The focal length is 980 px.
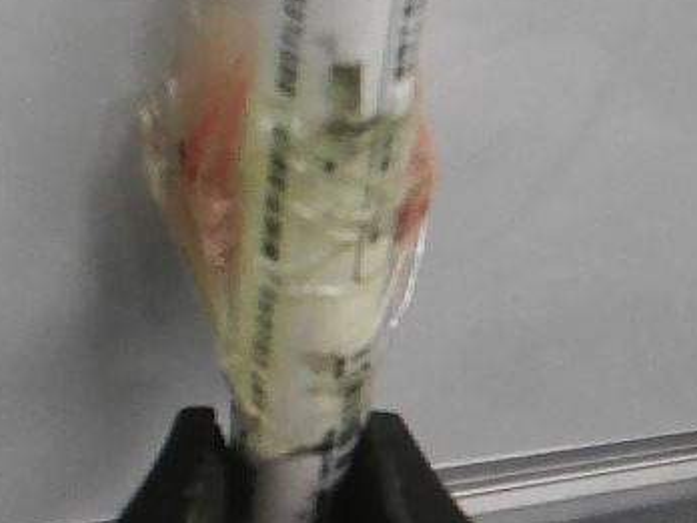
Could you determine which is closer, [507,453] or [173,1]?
[173,1]

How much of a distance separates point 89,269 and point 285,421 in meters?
0.04

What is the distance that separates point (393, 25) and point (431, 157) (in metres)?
0.04

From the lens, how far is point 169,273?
118 millimetres

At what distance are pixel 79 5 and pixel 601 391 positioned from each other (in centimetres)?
12.1

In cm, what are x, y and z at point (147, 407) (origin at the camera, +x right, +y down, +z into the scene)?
(-2.7, 2.0, 13.4)

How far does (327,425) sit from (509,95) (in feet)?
0.16

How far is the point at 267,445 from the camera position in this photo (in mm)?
94

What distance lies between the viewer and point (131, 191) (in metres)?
0.11

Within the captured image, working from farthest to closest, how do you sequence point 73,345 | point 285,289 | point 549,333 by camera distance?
point 549,333, point 73,345, point 285,289

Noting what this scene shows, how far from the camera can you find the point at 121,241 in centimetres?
11.2

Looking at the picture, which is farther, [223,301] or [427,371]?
[427,371]

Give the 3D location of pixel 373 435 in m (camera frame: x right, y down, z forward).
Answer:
(0.003, 0.018, 0.106)

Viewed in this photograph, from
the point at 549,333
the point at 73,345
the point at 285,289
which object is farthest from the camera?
the point at 549,333

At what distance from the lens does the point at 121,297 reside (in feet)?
0.39

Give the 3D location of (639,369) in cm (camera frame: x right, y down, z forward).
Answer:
(5.1, 1.9, 17.8)

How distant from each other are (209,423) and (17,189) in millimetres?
33

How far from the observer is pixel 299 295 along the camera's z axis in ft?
0.27

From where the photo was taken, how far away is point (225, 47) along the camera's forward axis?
93 millimetres

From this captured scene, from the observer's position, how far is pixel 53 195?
104 mm

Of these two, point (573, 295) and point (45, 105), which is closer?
point (45, 105)

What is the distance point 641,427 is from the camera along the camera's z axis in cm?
19.6

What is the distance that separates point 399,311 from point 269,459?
0.05 meters
